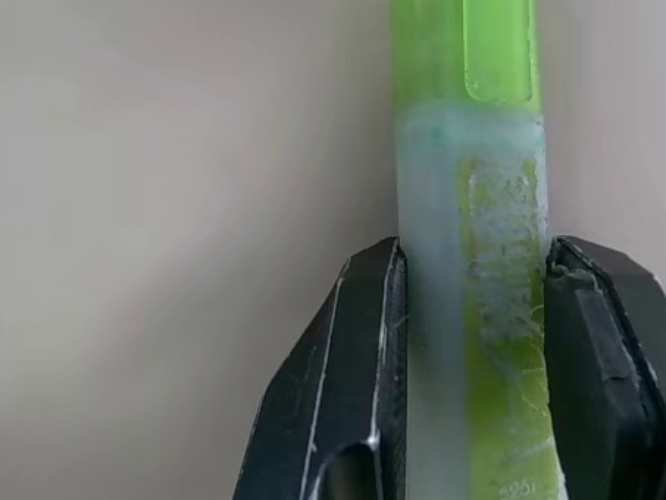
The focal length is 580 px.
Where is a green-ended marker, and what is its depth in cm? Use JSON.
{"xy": [484, 475], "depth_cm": 8.9}
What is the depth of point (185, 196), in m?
0.094
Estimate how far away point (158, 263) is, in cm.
9.1
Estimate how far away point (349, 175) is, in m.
0.103
